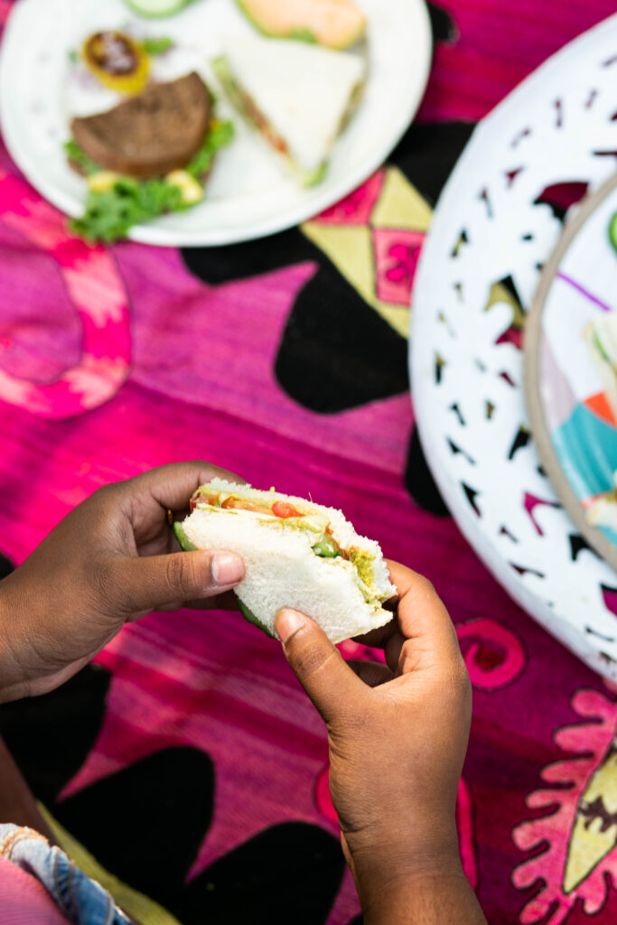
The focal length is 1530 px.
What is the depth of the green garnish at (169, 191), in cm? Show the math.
Edge pixels: (68, 158), (233, 134)
True size ~ 10.2 cm
Size in pixels = sqrt((233 - 68)**2 + (158 - 134)**2) = 167 px
Distance from the camera = focal length * true size / size in pixels = 1530 * 10.2 / 167 = 93.4 cm
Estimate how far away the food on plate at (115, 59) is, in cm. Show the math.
Edge pixels: (82, 58), (149, 58)
True size ~ 4.2 cm
Size in pixels = 149 - 82 = 67 px
Distance from the camera = focal length * true size / size in pixels = 1530 * 4.2 / 67 = 95.9 cm
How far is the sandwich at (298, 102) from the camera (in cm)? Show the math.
Edge pixels: (212, 65), (366, 65)
True size ~ 9.7 cm
Size in pixels = 366 - 212 = 154 px
Distance from the camera = focal length * true size / size in pixels = 1530 * 9.7 / 154 = 96.4 cm
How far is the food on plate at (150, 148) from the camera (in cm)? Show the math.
Edge pixels: (85, 198), (233, 130)
True size ~ 10.0 cm
Size in pixels = sqrt((233 - 85)**2 + (198 - 130)**2) = 163 px
Distance from the camera = focal length * true size / size in pixels = 1530 * 10.0 / 163 = 93.9 cm
